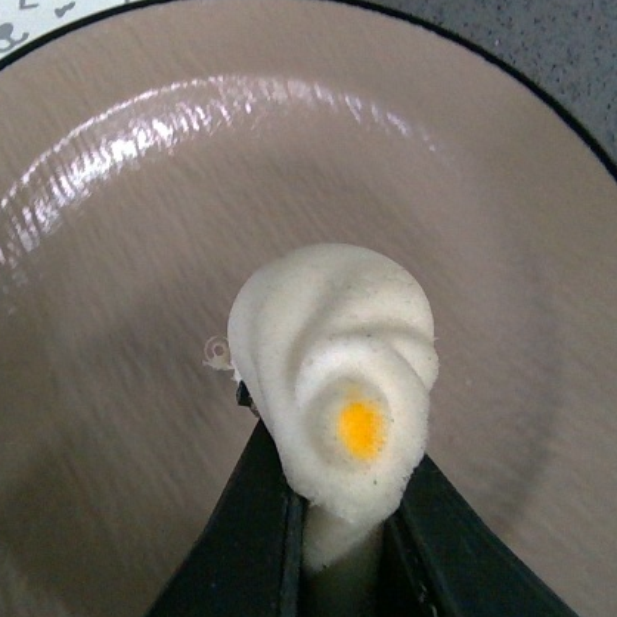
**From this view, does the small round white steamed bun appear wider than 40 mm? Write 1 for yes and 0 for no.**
0

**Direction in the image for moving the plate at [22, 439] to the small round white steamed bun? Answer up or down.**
up

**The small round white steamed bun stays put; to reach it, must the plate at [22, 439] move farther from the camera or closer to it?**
closer

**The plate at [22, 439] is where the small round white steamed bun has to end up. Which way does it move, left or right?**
left

